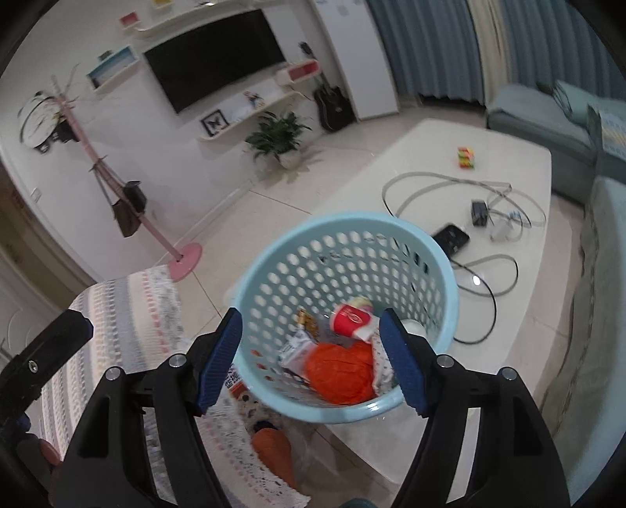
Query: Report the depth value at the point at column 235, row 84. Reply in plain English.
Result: The point at column 235, row 84 lies at roughly 1.51m from the camera.
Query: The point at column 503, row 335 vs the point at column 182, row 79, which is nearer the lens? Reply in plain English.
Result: Of the point at column 503, row 335 and the point at column 182, row 79, the one in front from the camera's view is the point at column 503, row 335.
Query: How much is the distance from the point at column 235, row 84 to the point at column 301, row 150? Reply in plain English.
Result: The distance separating the point at column 235, row 84 and the point at column 301, row 150 is roughly 0.90m.
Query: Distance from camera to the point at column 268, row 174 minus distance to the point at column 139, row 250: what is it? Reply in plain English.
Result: Seen from the camera, the point at column 268, row 174 lies further off than the point at column 139, row 250 by about 0.51m.
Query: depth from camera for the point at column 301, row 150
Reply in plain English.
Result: Seen from the camera, the point at column 301, row 150 lies at a depth of 2.15m.
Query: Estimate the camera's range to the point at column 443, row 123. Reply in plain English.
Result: Looking through the camera, the point at column 443, row 123 is about 0.91m away.
